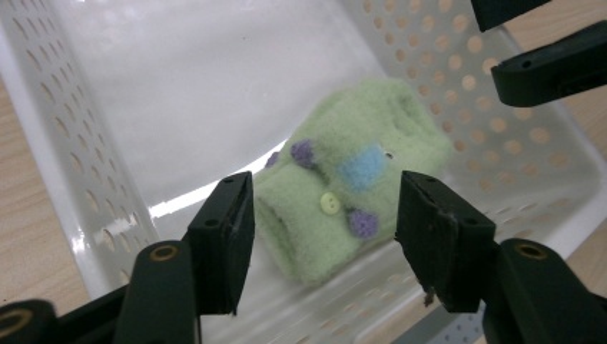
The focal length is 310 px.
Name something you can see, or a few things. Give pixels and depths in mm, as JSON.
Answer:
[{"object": "folded green fleece cloth", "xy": [344, 195], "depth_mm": 157}]

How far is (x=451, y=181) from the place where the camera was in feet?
0.712

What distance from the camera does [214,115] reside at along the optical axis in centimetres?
19.6

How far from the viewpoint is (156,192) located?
0.175m

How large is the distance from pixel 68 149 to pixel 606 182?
0.735 feet

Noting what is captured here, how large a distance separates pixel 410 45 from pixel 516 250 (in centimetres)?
18.4

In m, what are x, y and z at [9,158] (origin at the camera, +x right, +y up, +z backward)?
(-0.155, 0.007, -0.163)

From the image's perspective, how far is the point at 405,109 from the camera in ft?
0.576

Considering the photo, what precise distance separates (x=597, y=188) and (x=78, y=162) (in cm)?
21.8

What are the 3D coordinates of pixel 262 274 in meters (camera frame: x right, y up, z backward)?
(-0.023, -0.058, -0.175)

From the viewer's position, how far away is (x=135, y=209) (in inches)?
6.07

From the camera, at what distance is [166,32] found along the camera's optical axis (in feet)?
0.671

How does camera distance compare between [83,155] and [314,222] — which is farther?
[314,222]

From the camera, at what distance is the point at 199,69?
7.97 inches

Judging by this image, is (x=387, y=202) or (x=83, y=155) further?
(x=387, y=202)

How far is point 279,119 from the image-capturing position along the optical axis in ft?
0.677

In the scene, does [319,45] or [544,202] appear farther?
[319,45]

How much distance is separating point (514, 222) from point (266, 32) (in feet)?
0.642
